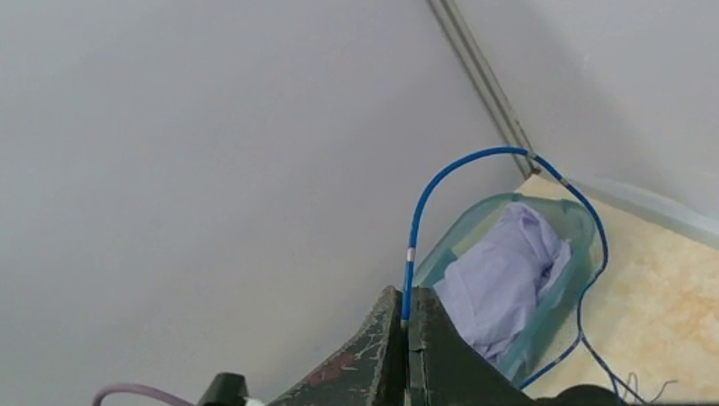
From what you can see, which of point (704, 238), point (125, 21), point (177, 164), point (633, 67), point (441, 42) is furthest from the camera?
point (441, 42)

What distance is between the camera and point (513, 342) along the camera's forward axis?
77.8cm

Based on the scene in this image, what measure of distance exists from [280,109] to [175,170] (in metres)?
0.18

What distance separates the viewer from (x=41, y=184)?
0.84m

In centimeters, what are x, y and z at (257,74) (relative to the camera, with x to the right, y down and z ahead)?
(-14.5, -18.8, 90.6)

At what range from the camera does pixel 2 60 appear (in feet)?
2.59

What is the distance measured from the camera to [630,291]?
0.78 metres

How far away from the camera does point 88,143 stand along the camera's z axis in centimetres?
85.2

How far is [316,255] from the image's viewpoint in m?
1.03

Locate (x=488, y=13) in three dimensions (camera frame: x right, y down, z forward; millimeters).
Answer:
(199, -290, 906)

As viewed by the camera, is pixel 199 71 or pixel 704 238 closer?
pixel 704 238

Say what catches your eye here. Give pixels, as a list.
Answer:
- cable [440,174]

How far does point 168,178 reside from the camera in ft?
2.96

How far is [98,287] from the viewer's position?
0.91 meters

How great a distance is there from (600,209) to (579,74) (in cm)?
23.0

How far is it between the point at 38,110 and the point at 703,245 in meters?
0.89

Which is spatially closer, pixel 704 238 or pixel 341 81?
pixel 704 238

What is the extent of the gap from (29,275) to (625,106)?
844 mm
